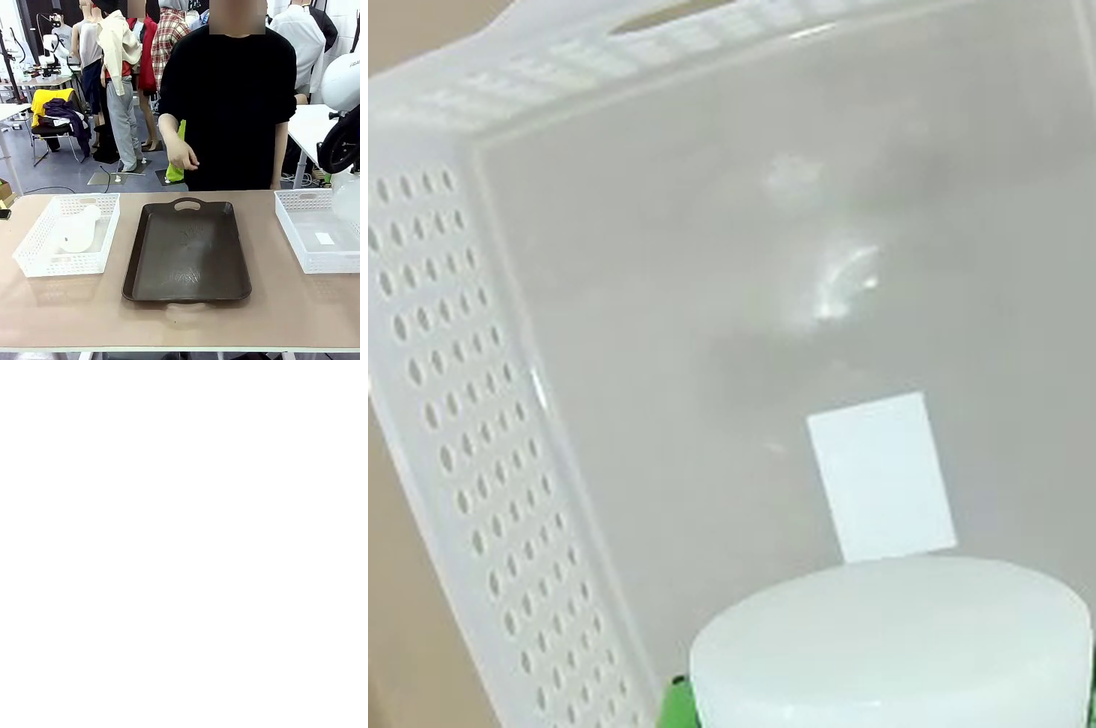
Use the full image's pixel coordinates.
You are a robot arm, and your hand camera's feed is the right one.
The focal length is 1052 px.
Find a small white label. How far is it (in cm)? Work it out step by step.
Pixel: (882, 477)
Edges: (828, 494), (941, 467)
Apparent size = √((941 − 828)² + (494 − 467)²) = 116 px
Real size ≈ 3.6 cm
Distance from the camera = focal length × real size ÷ apparent size = 1052 × 3.6 ÷ 116 = 32.6 cm
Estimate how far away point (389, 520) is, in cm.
33.1
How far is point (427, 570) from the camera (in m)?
0.337
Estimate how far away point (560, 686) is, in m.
0.293
